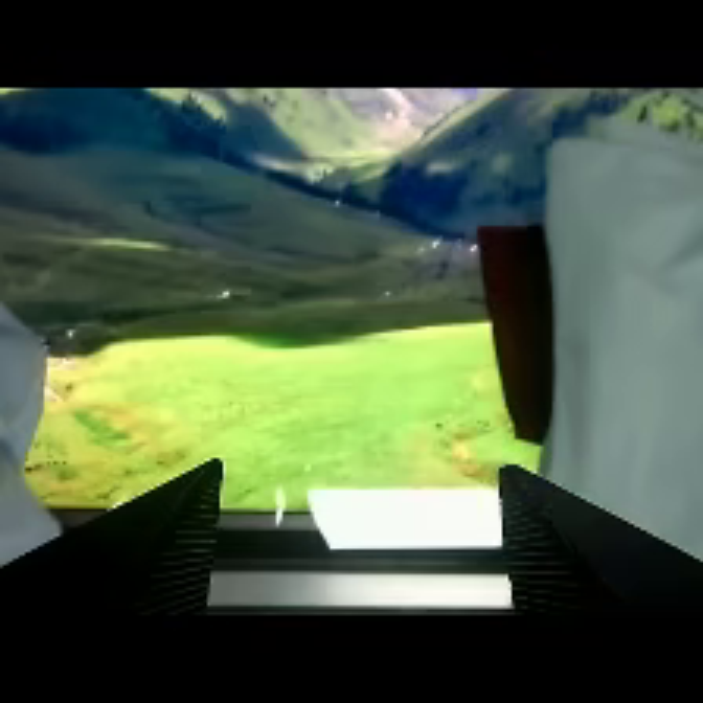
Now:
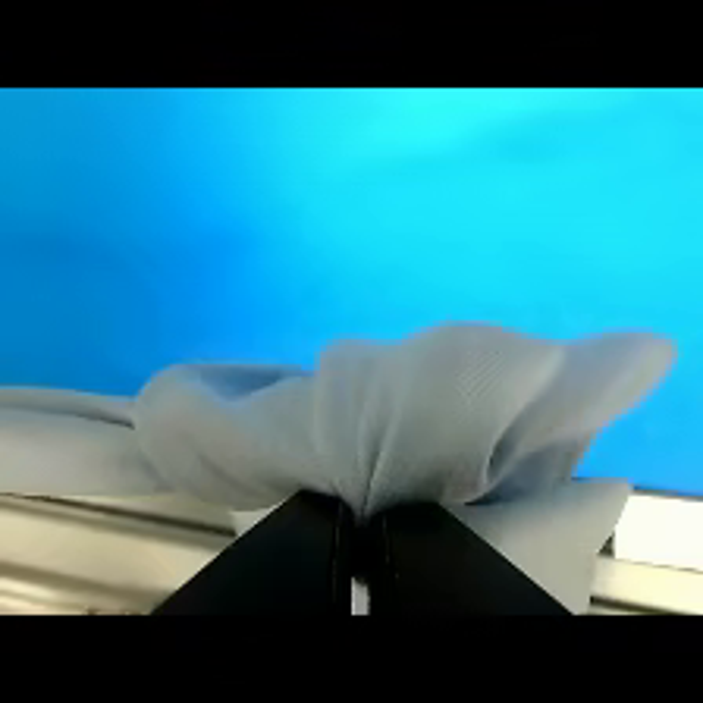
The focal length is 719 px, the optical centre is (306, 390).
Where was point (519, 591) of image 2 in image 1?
on the gripper
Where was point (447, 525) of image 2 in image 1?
on the gripper
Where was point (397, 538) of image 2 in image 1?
on the gripper
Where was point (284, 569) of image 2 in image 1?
on the gripper
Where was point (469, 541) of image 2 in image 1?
on the gripper
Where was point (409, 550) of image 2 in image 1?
on the gripper
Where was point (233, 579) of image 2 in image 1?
on the gripper
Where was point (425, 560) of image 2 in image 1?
on the gripper
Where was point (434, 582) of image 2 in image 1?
on the gripper
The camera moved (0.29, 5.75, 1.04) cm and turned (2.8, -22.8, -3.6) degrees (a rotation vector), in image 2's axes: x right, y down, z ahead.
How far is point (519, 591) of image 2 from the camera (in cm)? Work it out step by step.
Same point in image 1: it moves with the camera, so can't triangulate
Estimated depth ~ 10.9 cm
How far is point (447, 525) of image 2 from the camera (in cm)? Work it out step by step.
Same point in image 1: it moves with the camera, so can't triangulate
Estimated depth ~ 13.5 cm
